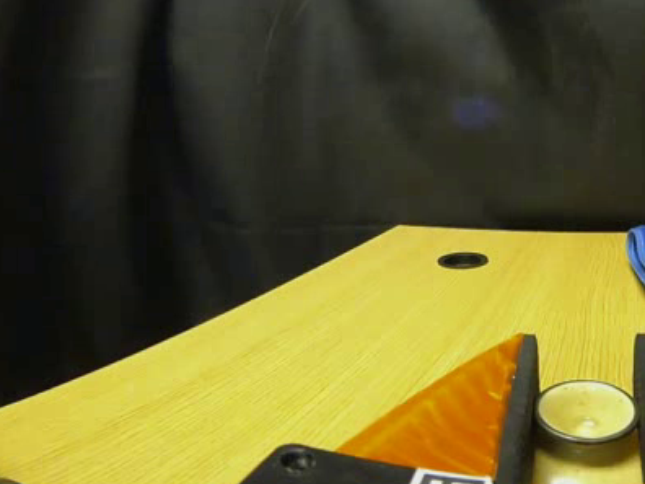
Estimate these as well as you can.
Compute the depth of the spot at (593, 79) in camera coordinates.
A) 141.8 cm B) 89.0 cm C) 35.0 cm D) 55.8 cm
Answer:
D)
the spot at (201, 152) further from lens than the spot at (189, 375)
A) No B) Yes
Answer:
B)
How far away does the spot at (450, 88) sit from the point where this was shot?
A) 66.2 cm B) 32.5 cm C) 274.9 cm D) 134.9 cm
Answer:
A)
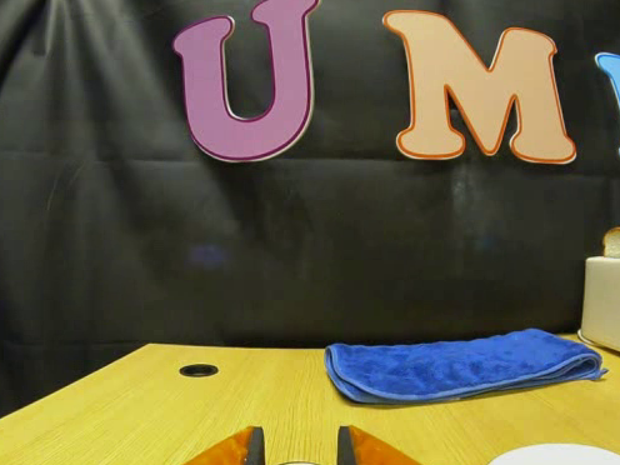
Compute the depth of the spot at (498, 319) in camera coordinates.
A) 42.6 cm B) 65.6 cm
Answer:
B)
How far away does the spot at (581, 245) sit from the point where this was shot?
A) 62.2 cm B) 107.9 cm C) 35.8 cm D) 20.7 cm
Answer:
A)
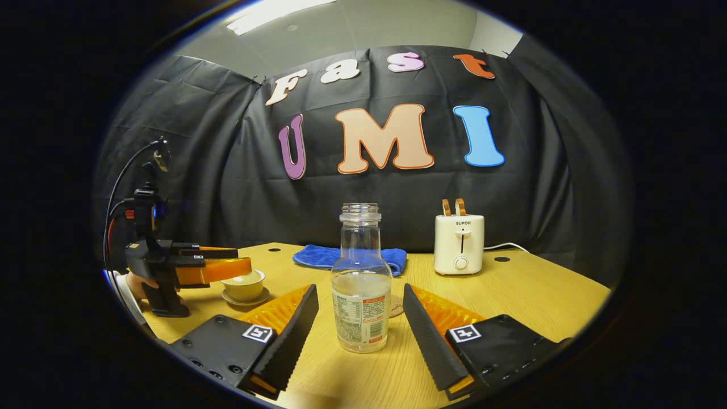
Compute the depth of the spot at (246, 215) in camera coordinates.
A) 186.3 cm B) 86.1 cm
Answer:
B)
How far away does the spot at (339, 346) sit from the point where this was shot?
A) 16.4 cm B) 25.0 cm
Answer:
A)
